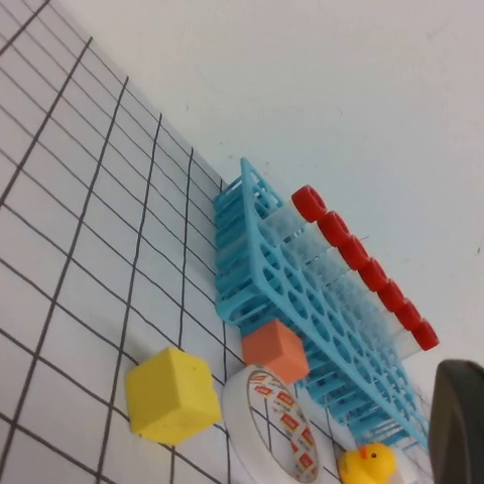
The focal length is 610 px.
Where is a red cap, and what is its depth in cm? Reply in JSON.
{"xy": [307, 201], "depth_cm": 49.6}
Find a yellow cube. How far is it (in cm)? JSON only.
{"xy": [172, 402], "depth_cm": 29.7}
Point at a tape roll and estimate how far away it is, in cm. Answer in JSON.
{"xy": [253, 388], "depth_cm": 44.2}
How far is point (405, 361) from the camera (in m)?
0.847
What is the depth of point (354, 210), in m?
0.697
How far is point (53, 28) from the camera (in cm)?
49.5
